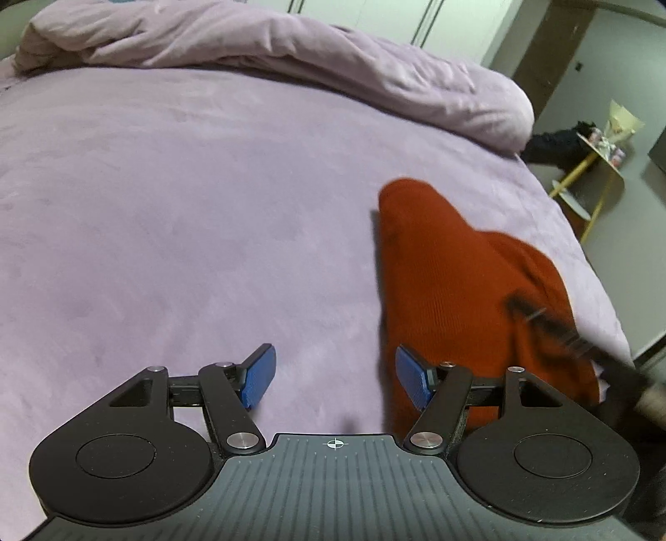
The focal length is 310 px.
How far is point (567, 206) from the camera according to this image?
1.576 metres

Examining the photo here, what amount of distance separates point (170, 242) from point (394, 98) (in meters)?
0.596

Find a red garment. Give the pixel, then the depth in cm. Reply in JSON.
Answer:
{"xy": [458, 291], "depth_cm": 22.9}

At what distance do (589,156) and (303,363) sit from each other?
217.1cm

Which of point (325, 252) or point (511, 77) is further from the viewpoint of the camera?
point (511, 77)

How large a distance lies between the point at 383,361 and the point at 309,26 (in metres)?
0.709

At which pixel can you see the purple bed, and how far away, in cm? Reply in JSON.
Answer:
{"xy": [187, 208], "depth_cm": 27.3}

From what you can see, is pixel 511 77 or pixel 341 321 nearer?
pixel 341 321

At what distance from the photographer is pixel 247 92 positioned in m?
0.507

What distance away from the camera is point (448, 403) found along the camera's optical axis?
0.077 meters

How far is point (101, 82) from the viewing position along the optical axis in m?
0.427

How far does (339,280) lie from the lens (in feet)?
0.877

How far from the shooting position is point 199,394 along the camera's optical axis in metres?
0.087

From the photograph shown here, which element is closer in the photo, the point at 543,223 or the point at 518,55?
the point at 543,223

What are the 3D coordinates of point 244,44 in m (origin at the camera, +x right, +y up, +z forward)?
(-0.198, 0.511, 0.531)

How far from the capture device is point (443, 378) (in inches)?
3.92

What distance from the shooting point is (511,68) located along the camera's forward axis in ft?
8.344

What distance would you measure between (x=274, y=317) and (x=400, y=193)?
17.8 centimetres

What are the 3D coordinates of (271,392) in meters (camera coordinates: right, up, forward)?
(-0.039, -0.074, 0.184)
